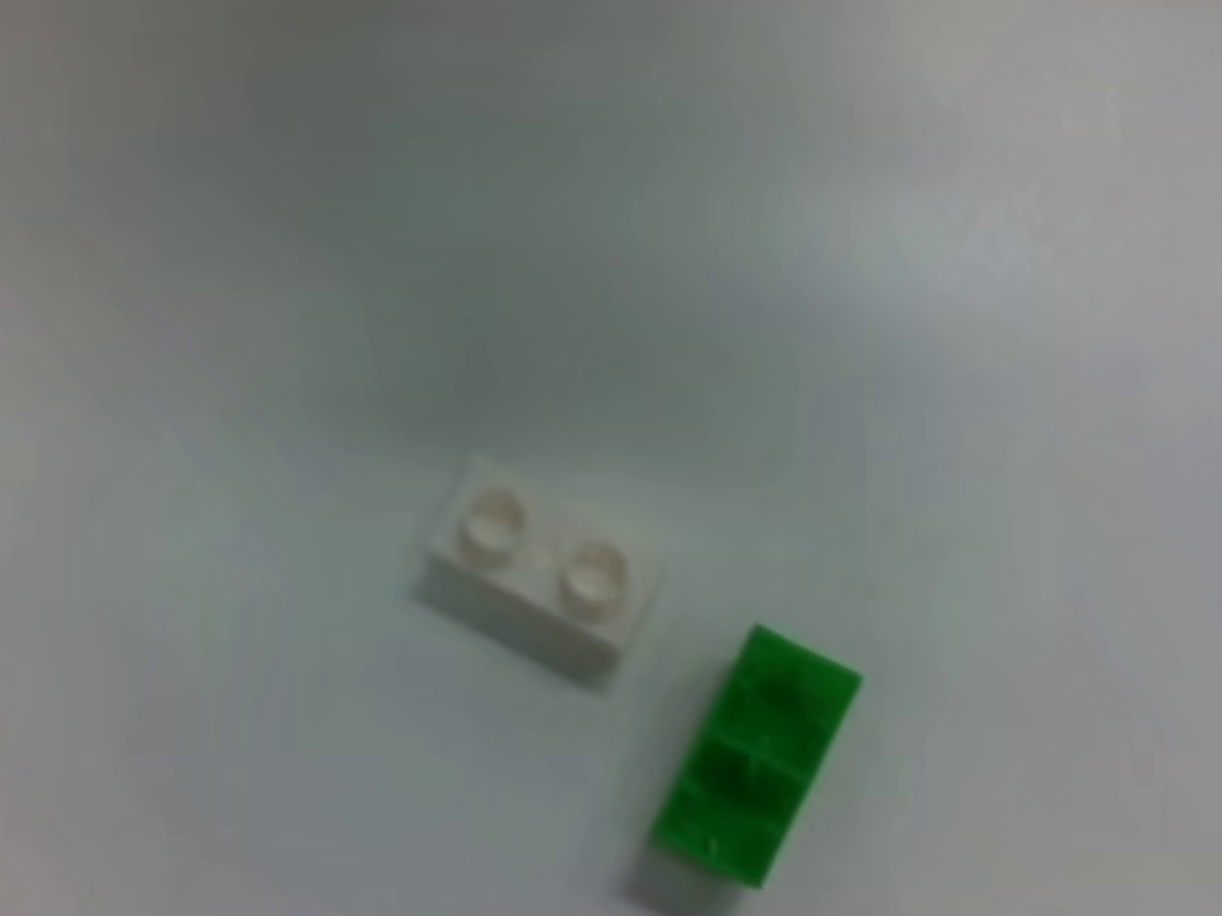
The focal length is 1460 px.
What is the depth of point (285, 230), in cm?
22.8
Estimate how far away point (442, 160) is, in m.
0.228
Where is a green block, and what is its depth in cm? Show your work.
Position in the image: (753, 760)
Edge pixels: (702, 865), (807, 651)
Size in the image = sqrt((807 - 702)^2 + (865 - 651)^2) = 238 px
Actual size: about 3.2 cm
Distance = focal length * actual size / size in the image = 1460 * 3.2 / 238 = 19.6 cm
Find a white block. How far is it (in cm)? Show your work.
Position in the image: (543, 574)
Edge pixels: (439, 523), (639, 623)
Size in the image = sqrt((639 - 439)^2 + (623 - 523)^2) = 224 px
Actual size: about 3.2 cm
Distance = focal length * actual size / size in the image = 1460 * 3.2 / 224 = 20.9 cm
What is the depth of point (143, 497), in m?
0.221
